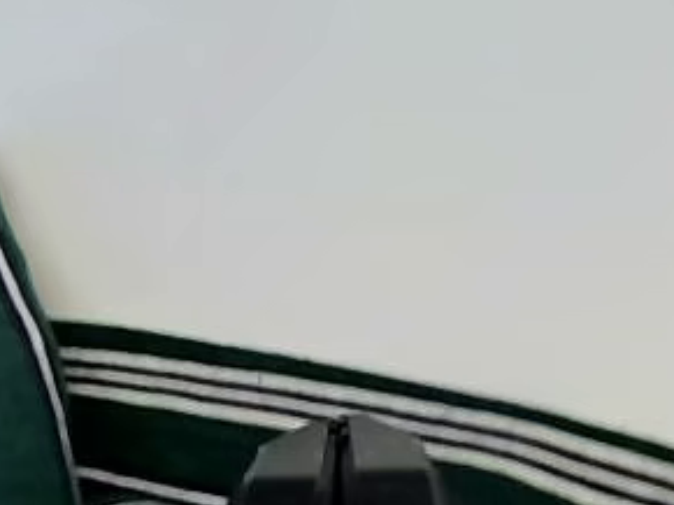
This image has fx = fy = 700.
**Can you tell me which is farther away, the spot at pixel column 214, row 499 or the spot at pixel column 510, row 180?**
the spot at pixel column 510, row 180

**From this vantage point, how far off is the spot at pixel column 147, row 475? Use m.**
0.106 m

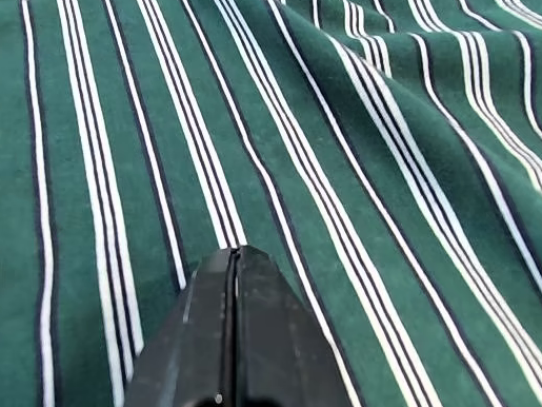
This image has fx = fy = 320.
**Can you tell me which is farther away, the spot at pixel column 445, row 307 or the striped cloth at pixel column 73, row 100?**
the striped cloth at pixel column 73, row 100

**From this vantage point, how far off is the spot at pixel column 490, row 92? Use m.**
0.167 m

